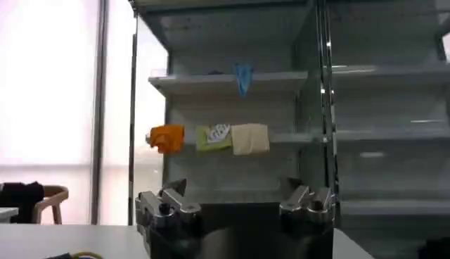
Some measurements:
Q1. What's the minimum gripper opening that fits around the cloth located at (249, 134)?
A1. 0.185 m.

